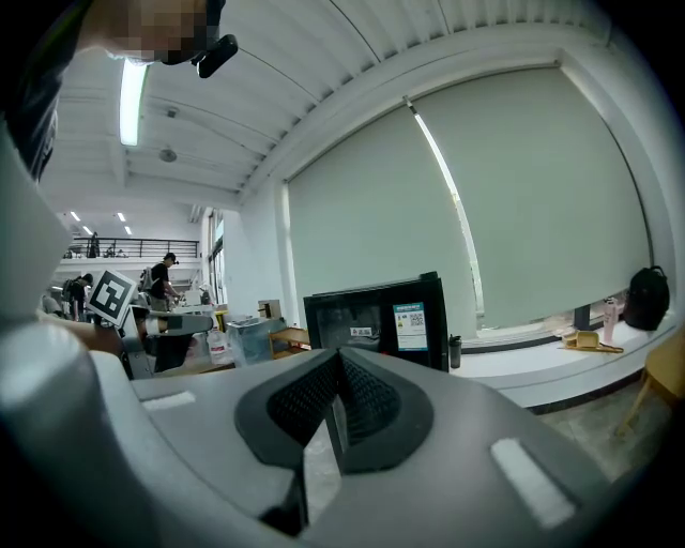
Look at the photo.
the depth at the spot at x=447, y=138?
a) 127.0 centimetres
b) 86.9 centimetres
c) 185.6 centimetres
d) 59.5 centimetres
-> b) 86.9 centimetres
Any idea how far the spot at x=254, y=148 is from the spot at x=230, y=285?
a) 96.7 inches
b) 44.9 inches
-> a) 96.7 inches
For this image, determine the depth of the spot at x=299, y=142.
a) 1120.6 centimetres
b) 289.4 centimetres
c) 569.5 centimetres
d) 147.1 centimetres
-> d) 147.1 centimetres
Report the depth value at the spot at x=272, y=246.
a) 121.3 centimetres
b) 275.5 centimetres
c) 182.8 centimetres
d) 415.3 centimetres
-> c) 182.8 centimetres
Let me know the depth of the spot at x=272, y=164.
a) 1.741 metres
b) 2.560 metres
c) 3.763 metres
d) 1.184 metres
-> a) 1.741 metres
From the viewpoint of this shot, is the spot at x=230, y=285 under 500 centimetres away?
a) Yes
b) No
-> a) Yes
